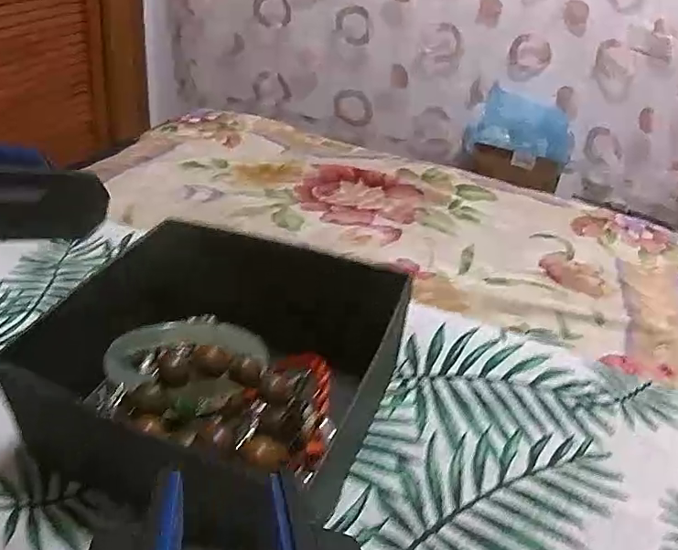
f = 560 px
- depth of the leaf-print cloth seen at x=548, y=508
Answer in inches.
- 8.3 inches
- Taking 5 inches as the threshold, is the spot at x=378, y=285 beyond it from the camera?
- Yes
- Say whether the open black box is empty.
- No, it isn't.
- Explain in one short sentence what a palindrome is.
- A palindrome is a word or phrase that reads the same backwards as forwards.
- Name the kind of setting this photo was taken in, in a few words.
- Indoors, in a room
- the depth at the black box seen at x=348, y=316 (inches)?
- 10.2 inches
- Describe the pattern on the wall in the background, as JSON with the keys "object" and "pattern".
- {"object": "wall", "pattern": "rings and rounded spots"}
